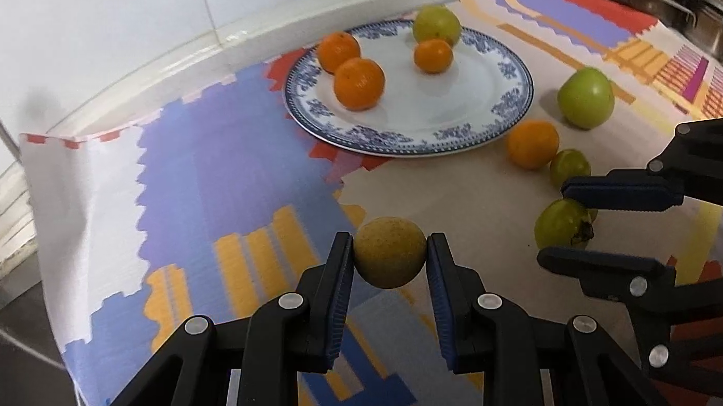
- How far would I have to move to get from the blue-and-white plate near 463,107 to the yellowish fruit near 391,247 in a straight line in centimeters?
= 16.5
- How much is the width of the yellowish fruit near 391,247 in centimeters?
= 2.7
- Give me the depth of the blue-and-white plate. Report lengths in centimeters.
= 24.6
- Tell me how far into the scene the yellowish fruit near 391,247 sits, measured from the camera. Report lengths in centimeters.
= 11.1
